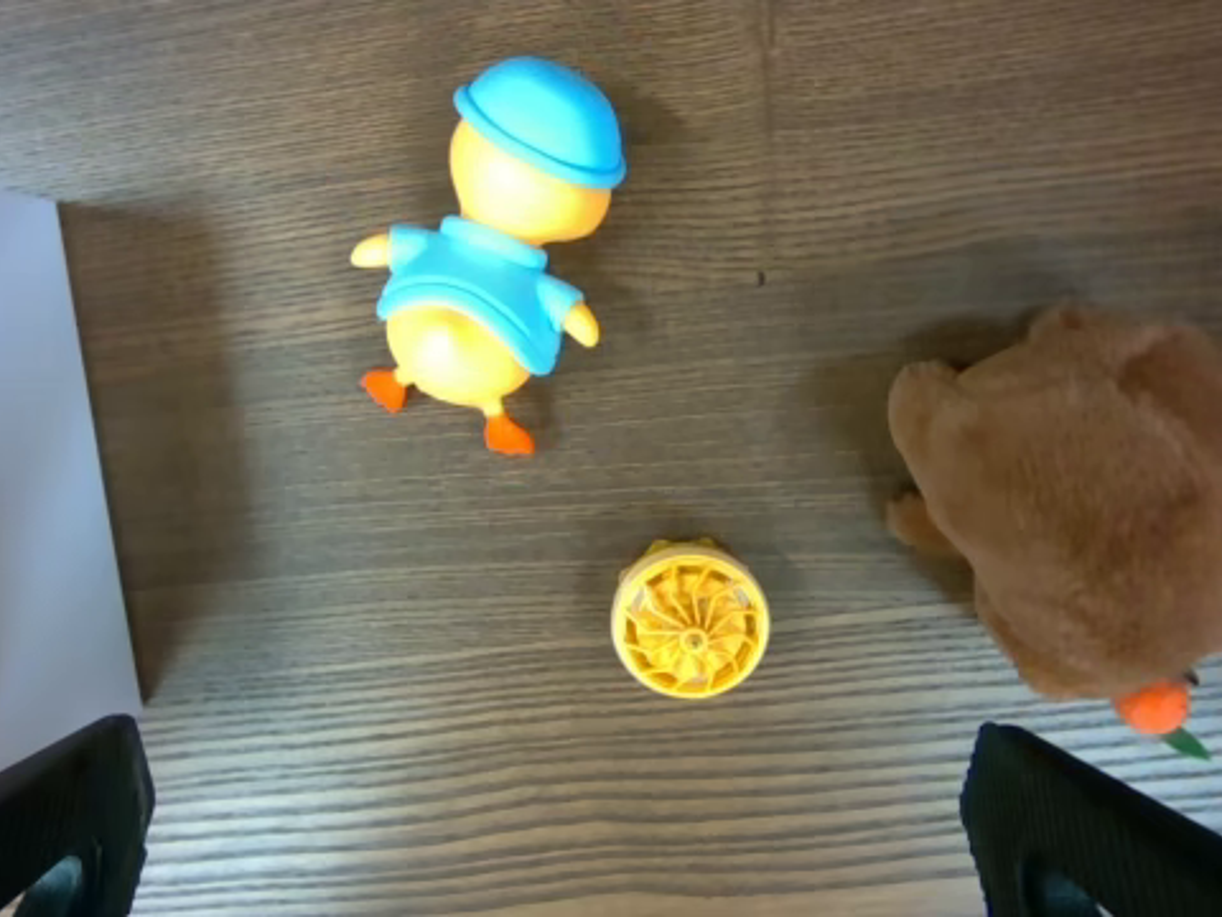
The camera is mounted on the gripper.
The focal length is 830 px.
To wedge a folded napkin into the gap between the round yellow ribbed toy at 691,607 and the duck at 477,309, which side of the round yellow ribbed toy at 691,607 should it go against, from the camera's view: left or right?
left
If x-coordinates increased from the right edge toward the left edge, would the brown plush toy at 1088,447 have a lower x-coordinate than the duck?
yes
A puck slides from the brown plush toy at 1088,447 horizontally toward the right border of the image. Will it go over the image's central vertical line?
no
